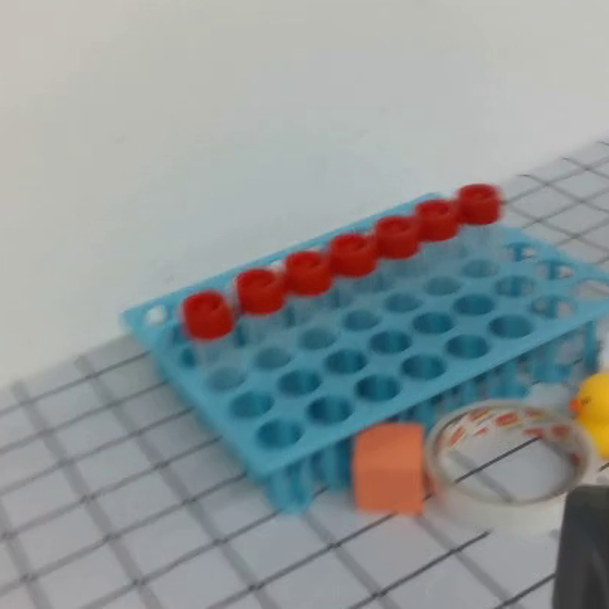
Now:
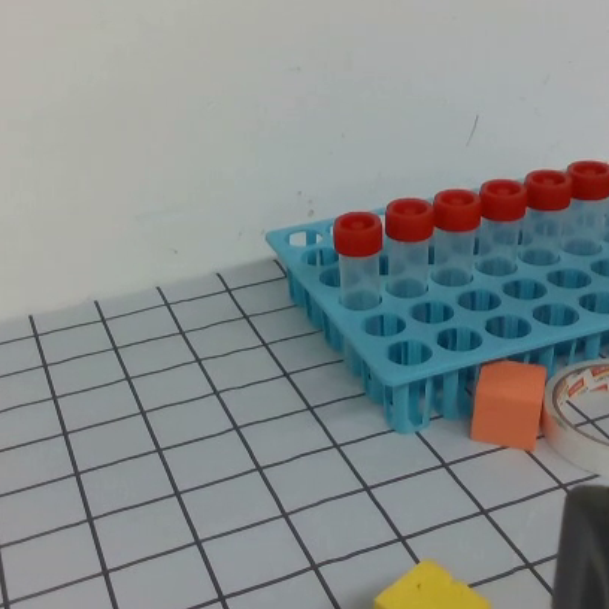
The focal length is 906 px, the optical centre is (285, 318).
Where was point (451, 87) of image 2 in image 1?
[295, 131]
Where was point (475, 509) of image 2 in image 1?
[367, 594]
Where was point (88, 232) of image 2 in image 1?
out of view
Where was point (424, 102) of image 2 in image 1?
[270, 149]
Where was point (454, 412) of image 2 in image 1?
[338, 484]
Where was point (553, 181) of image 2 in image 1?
[399, 228]
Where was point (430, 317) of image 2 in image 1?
[298, 387]
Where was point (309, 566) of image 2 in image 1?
out of view
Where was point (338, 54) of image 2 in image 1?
[171, 115]
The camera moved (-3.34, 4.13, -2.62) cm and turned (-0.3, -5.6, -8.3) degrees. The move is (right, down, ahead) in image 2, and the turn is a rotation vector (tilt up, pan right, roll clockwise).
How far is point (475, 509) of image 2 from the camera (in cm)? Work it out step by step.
Match in image 1: (367, 594)
Lens distortion: small
With the camera's turn undone = (367, 594) rotated by (0.3, 5.6, 8.3) degrees = (416, 607)
Disparity in y = 607 - 509 = 98 px
Pixels from centre = 607 - 318 = 289 px
Depth = (focal length * move down - pixels from centre * move ahead) / disparity = (906 * 4.13 - 289 * (-2.62)) / 98 = (3741.78 - (-757.18)) / 98 = 4498.96 / 98 = 45.9 cm
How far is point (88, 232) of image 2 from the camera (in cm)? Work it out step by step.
Match in image 1: out of view, so can't triangulate
Estimated depth ≈ 62.6 cm
